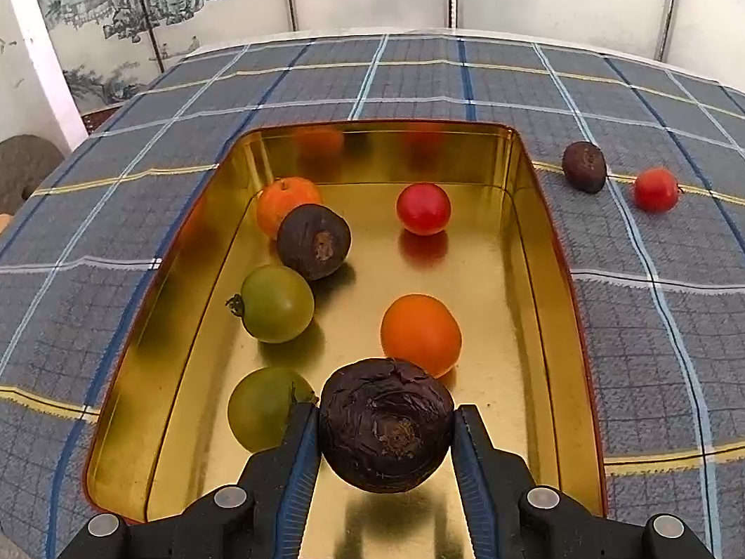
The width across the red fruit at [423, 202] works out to 30 mm.
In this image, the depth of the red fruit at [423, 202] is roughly 231 mm.
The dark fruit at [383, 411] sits 106 mm from the camera.
